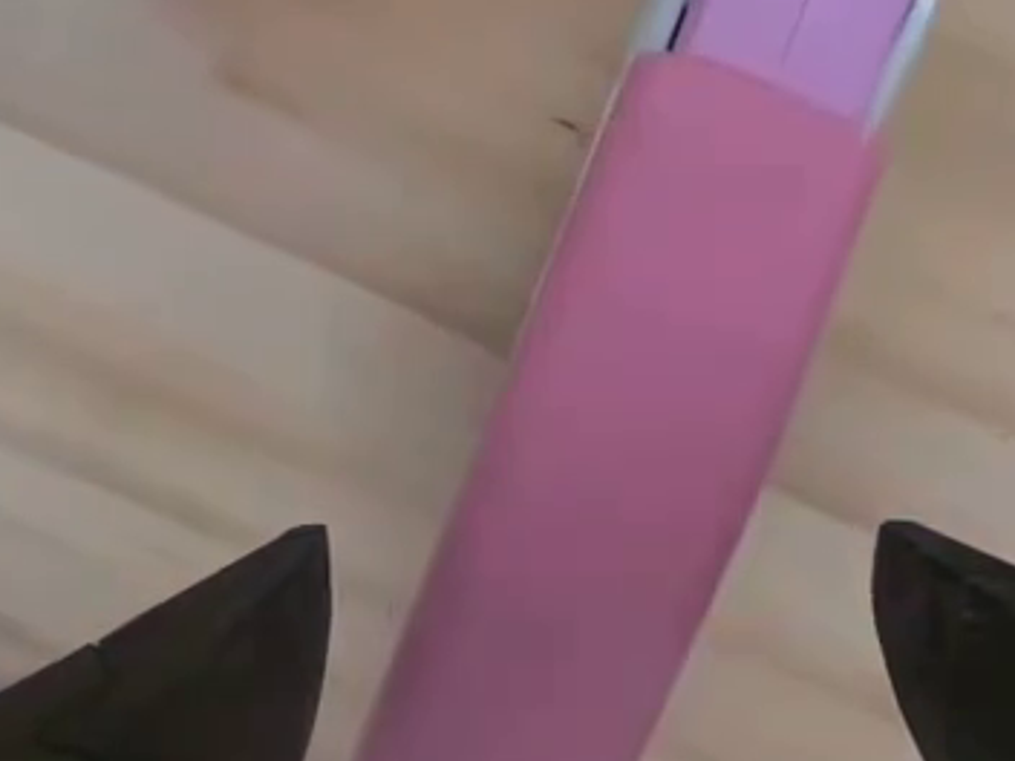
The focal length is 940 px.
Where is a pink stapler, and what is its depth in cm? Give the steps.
Pixel: (676, 327)
Edges: (507, 384), (762, 483)
Apparent span = sqrt((762 - 507)^2 + (483 - 384)^2) = 274 px
Actual span: about 3.2 cm
Depth = focal length * actual span / apparent span = 940 * 3.2 / 274 = 11.0 cm
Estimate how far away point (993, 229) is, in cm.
15.8
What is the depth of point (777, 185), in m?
0.108
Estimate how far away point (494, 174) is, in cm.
16.3
